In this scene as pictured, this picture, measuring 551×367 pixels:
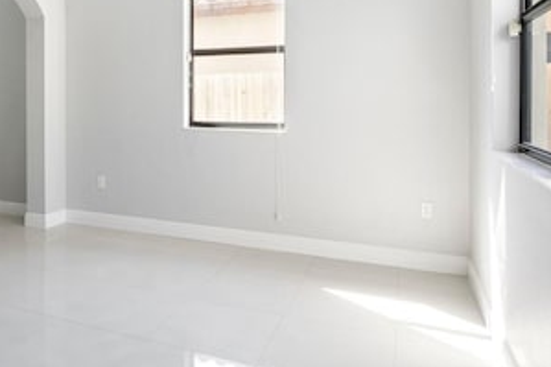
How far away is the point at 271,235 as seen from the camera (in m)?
4.13

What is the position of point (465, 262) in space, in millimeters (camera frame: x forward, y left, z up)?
(3827, -1253, -501)

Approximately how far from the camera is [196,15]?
13.4ft

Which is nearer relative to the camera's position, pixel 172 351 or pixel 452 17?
pixel 172 351

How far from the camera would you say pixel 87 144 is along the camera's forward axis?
174 inches

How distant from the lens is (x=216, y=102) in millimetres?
4161

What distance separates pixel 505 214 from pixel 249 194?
2.03m

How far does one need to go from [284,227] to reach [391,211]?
0.81 meters

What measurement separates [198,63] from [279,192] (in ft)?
4.26

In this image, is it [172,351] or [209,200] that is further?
[209,200]

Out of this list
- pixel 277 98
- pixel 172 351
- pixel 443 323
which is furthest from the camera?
pixel 277 98

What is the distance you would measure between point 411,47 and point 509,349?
2.01m

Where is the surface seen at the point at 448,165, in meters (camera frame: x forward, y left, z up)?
(3.75, -1.17, 0.17)

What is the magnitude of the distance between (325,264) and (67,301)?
186 centimetres

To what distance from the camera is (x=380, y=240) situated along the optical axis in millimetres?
3931

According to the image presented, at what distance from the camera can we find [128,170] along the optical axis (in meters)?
4.36

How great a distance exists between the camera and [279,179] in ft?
13.3

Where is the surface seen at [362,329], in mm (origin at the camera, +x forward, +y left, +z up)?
(2895, -418, -741)

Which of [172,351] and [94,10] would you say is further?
[94,10]

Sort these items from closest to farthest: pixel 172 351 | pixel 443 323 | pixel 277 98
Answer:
pixel 172 351, pixel 443 323, pixel 277 98

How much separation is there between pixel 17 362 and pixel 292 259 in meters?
2.16

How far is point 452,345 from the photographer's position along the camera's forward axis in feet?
9.20

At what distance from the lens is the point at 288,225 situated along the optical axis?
4082 millimetres
